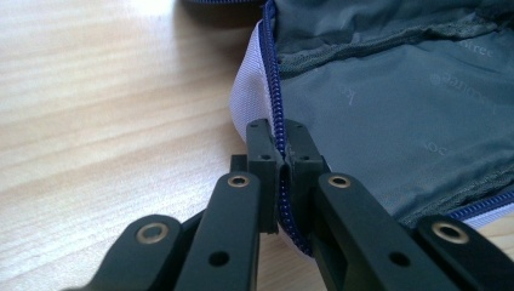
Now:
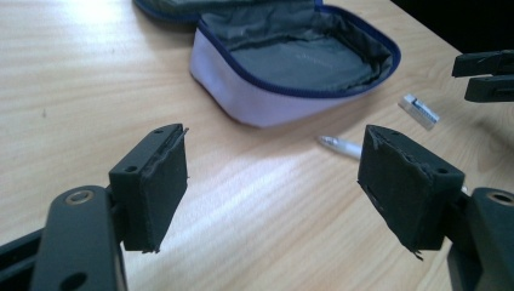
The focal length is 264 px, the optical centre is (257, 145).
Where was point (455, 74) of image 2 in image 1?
out of view
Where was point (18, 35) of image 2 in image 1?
out of view
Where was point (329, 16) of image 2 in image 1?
out of view
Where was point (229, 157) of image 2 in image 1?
out of view
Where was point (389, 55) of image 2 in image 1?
out of view
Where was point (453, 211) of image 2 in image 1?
on the gripper
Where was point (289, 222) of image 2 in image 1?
out of view
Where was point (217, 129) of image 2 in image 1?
out of view
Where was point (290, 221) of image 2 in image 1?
out of view
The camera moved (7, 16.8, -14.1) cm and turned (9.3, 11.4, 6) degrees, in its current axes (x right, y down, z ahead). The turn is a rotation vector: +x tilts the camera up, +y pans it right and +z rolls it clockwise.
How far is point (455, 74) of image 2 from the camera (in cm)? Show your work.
Same point in image 1: out of view, so can't triangulate
Depth: about 30.7 cm
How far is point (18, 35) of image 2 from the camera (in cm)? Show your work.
Same point in image 1: out of view, so can't triangulate
Depth: about 19.7 cm
